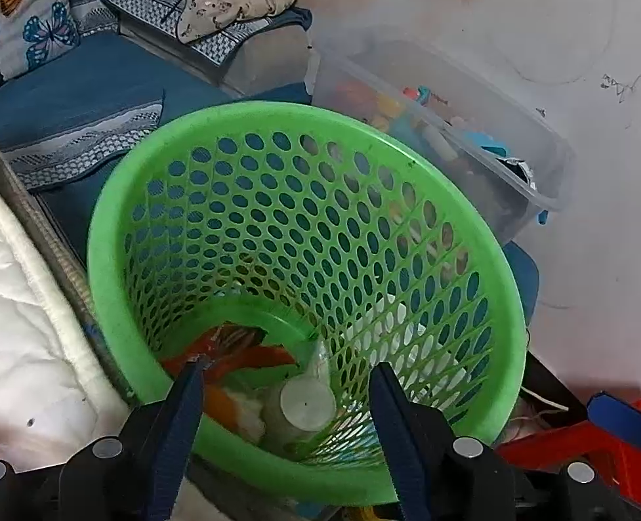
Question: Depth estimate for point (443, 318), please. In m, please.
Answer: 0.308 m

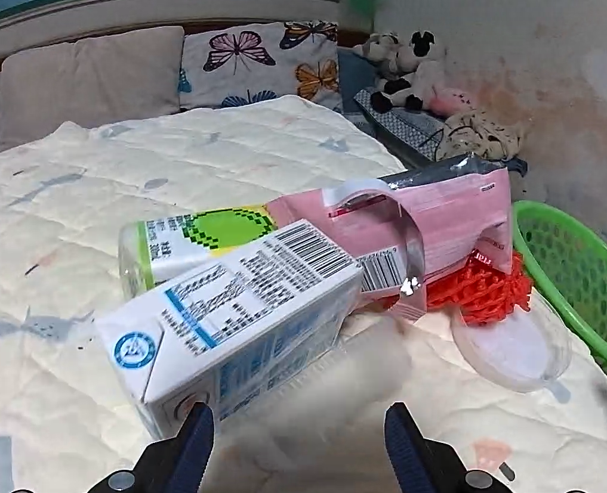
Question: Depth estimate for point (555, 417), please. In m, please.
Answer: 0.172 m

